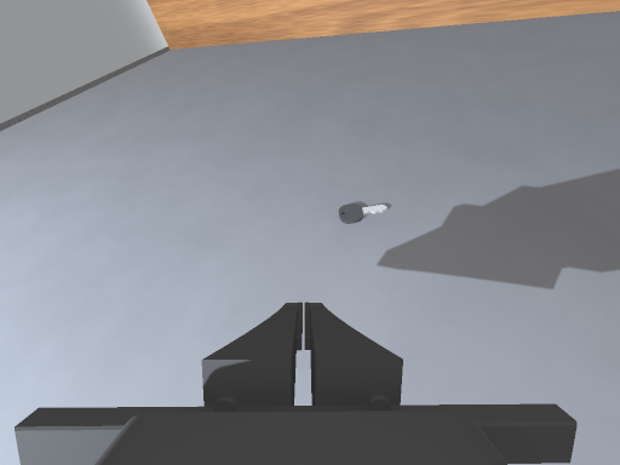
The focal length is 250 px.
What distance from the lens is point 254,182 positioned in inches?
10.33

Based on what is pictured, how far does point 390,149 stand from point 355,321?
0.615 feet

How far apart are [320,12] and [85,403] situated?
0.759 meters

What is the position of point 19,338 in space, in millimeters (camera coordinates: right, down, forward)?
(-209, 76, 182)

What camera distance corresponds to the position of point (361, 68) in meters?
0.430

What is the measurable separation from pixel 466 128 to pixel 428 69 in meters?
0.182

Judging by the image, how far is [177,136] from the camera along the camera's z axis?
1.200 feet

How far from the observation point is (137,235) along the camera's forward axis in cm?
23.6

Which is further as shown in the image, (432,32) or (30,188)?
(432,32)

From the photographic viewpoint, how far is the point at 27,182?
1.126ft

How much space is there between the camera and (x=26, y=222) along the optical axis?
0.917 ft

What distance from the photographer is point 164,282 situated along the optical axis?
0.195 metres

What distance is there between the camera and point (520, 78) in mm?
321

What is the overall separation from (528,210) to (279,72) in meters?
0.473

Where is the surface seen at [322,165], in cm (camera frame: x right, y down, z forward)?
(1.3, -7.0, 26.3)

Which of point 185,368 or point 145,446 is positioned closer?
point 145,446

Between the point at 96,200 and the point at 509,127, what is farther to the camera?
the point at 96,200
